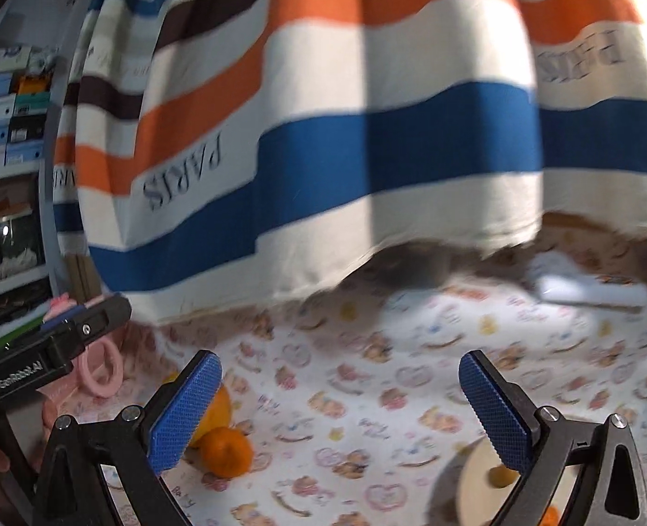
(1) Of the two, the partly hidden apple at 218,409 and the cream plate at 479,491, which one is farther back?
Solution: The partly hidden apple.
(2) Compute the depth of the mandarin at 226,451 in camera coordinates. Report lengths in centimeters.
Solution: 20.3 cm.
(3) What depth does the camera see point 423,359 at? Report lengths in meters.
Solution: 0.251 m.
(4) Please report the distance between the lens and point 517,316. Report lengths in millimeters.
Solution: 208 mm.
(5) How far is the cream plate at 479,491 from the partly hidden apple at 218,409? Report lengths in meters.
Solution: 0.252 m.
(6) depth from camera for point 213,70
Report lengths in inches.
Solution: 9.5 in.
